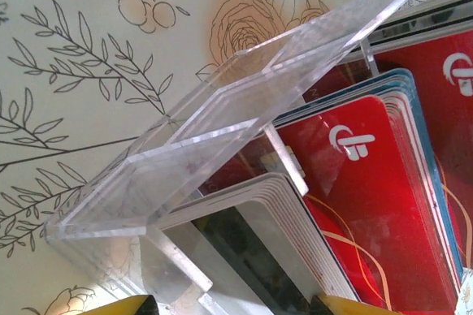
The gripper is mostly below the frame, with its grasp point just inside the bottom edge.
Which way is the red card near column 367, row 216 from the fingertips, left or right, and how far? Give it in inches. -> right by 1.6 inches
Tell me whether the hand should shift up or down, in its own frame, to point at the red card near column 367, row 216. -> up
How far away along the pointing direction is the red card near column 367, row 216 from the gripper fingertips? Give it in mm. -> ~14 millimetres
